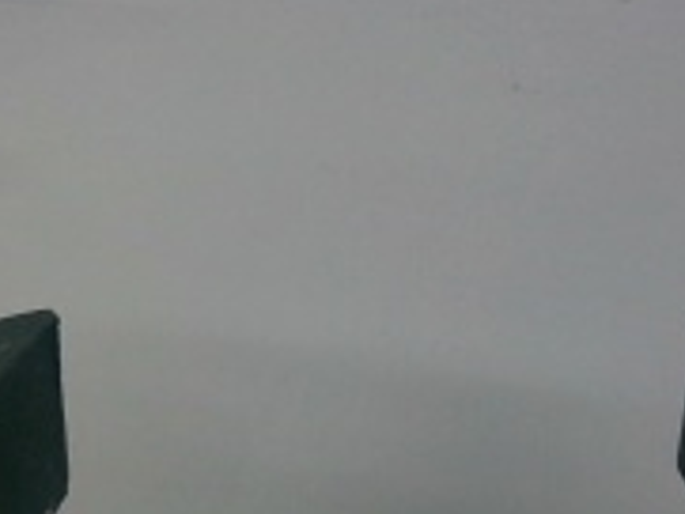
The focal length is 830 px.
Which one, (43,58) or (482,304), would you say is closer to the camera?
(482,304)

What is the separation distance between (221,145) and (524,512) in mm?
128

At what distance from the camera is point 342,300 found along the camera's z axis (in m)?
0.20

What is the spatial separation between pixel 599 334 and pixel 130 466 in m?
0.11

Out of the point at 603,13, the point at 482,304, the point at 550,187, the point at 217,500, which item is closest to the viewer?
the point at 217,500

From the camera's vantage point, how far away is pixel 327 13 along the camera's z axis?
0.872 feet

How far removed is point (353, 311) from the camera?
194 millimetres

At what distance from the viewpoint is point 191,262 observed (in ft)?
0.68

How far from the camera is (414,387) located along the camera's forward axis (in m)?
0.18

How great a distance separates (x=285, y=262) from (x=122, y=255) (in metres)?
0.04

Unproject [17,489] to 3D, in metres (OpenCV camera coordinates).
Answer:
(-0.033, 0.023, 0.080)

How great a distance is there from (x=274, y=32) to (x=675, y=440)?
6.60 inches

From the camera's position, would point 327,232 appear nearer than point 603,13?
Yes

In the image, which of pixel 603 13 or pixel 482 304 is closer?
pixel 482 304

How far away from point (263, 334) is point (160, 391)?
0.03 m

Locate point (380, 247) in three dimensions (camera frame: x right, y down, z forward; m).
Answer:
(0.009, -0.002, 0.206)

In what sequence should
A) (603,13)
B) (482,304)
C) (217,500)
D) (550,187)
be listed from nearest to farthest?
(217,500) → (482,304) → (550,187) → (603,13)

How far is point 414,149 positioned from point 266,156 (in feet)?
0.13

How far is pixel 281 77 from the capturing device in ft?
0.81

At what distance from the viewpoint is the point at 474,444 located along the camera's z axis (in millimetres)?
172

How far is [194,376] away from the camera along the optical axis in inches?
7.31

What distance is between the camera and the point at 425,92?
240 millimetres

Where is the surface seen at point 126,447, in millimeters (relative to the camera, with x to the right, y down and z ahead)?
(-47, 42, 175)
